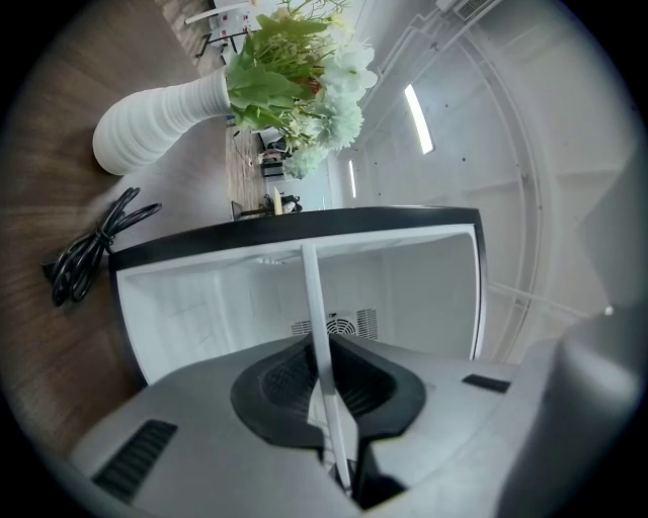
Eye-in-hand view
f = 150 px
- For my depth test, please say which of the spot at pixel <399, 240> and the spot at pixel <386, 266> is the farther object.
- The spot at pixel <386, 266> is more distant.
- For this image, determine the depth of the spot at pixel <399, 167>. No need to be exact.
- I'd say 3334 mm.
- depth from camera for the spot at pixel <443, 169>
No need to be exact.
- Estimated at 2168 mm.
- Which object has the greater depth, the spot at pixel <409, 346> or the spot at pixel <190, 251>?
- The spot at pixel <409, 346> lies farther out.
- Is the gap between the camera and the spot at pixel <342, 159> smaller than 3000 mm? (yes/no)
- no
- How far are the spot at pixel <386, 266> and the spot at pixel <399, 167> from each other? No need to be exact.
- Straight line: 4239 mm.
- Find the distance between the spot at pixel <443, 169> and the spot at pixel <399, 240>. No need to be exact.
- About 3426 mm.
